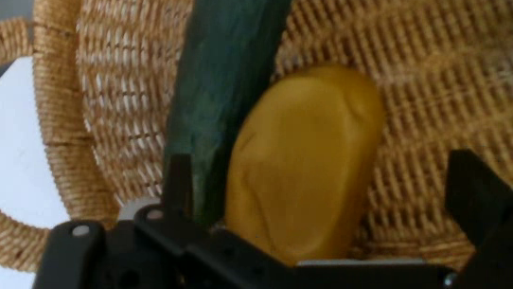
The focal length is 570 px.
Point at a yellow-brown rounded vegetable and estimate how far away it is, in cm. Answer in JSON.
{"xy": [305, 157], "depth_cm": 21.0}
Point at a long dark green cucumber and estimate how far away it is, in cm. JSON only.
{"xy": [248, 5], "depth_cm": 22.0}
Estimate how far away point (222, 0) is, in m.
0.225
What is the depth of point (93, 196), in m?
0.242
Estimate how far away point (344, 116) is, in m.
0.210
